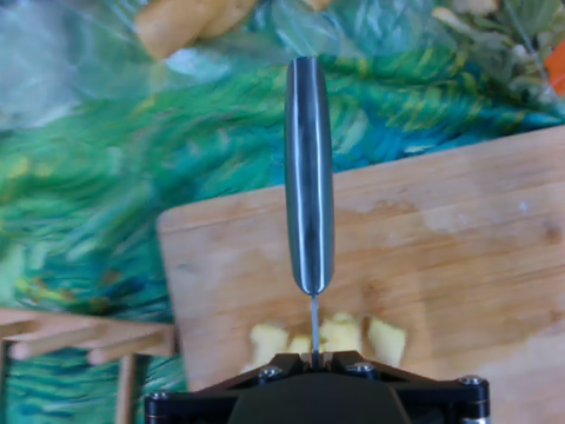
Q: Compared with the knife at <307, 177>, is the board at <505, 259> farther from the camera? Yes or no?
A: yes
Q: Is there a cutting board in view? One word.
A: Yes
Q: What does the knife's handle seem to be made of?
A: It seems to be made of metal.
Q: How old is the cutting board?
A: The photo can't show how old the cutting board is.
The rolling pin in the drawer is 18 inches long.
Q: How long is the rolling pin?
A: 18 inches
